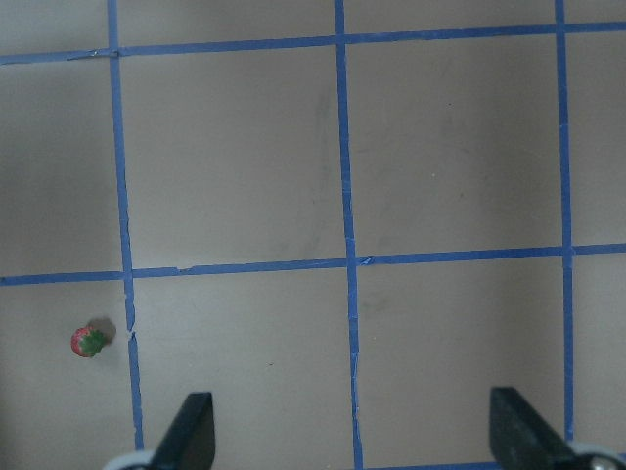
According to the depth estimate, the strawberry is 470 millimetres from the camera.
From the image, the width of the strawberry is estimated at 32 millimetres.
